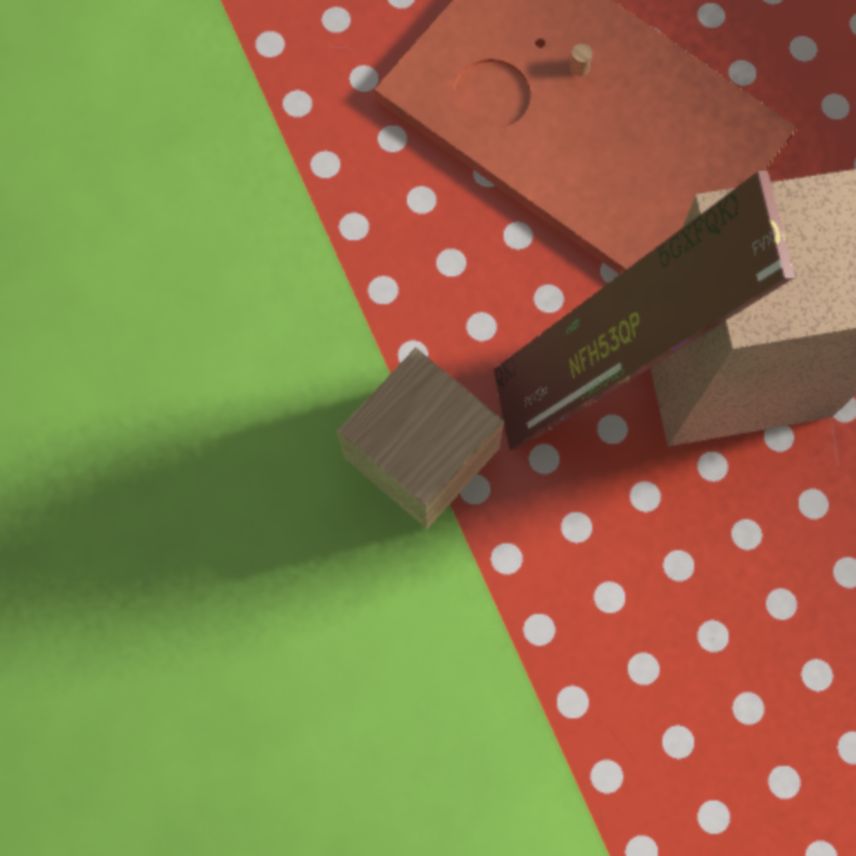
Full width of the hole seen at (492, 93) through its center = 1.6 in
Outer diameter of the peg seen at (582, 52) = 0.4 in
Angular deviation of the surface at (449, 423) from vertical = 90°
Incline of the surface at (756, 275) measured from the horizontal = 65°
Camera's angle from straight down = 15°
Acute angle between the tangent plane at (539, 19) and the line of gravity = 90°
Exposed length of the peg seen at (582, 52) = 0.6 in
